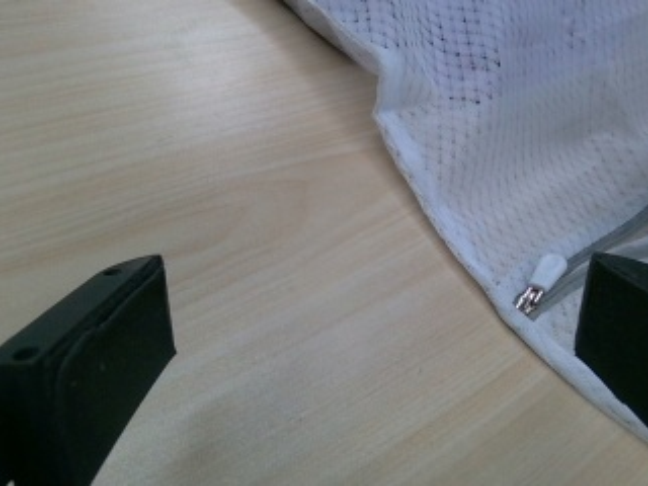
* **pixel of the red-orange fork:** No red-orange fork visible
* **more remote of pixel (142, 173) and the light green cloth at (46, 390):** No light green cloth in this image
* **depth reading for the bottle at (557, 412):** Not in view
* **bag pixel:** (531, 122)
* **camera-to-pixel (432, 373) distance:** 6 in
